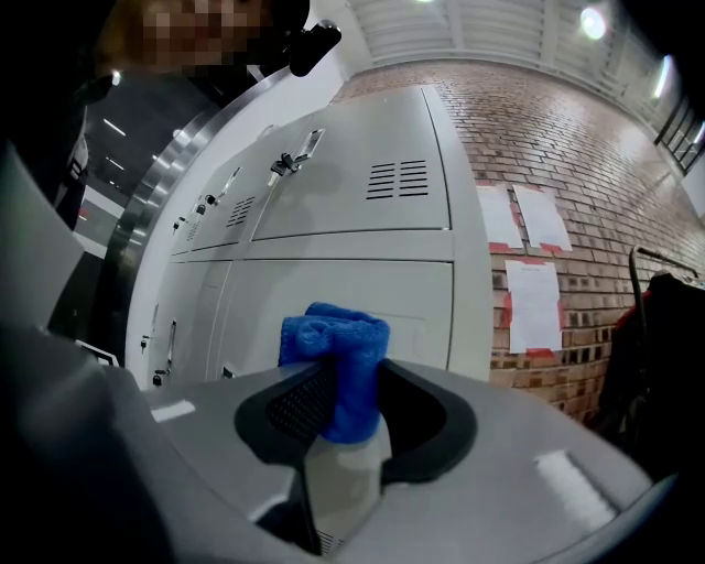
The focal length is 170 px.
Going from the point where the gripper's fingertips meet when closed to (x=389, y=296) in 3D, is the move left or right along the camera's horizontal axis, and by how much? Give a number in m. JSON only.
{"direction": "right", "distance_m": 0.035}

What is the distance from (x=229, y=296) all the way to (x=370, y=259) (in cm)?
20.5

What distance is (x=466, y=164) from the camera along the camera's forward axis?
0.471ft

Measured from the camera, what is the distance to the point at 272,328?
6.31 inches

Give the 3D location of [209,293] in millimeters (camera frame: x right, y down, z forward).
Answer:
(-247, 24, 230)

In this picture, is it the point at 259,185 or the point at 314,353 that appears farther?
the point at 259,185

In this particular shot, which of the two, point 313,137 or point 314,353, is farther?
point 313,137

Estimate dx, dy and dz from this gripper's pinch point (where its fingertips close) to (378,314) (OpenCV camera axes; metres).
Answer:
(0.026, -0.025, 0.023)

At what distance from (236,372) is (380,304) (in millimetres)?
191

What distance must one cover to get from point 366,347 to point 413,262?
3.03 inches

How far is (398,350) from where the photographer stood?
0.378 feet

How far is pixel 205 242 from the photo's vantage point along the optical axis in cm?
30.6

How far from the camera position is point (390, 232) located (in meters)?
0.148

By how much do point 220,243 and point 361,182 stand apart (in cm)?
28.3

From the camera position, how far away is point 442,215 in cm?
13.6

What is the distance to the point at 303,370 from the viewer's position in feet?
0.271

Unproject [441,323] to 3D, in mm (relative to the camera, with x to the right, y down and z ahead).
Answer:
(63, 32, 111)

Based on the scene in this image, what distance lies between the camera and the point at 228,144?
54.9 centimetres

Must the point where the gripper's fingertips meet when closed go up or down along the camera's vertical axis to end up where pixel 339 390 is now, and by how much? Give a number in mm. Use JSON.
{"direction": "down", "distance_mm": 21}

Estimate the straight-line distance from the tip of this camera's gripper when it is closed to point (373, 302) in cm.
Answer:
4.9

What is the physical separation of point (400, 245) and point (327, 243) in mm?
74

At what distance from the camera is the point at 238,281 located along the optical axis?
0.206 meters

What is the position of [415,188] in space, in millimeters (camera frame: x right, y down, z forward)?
(63, -94, 155)

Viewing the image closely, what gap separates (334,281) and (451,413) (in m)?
0.129

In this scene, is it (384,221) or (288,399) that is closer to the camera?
(288,399)

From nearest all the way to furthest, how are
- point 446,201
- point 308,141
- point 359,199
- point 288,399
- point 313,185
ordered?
point 288,399 < point 446,201 < point 359,199 < point 313,185 < point 308,141

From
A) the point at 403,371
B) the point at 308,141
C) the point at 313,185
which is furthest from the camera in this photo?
the point at 308,141
